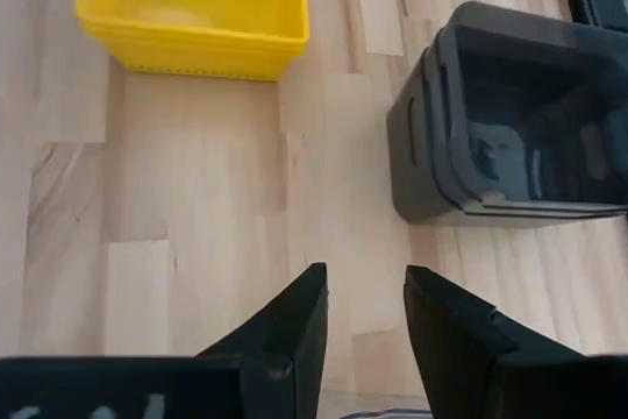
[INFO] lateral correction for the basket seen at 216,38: left
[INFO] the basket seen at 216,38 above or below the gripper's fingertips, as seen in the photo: above
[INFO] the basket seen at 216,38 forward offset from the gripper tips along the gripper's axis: 19.3 centimetres
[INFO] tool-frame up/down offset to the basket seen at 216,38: up 7.7 centimetres
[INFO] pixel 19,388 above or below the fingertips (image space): below
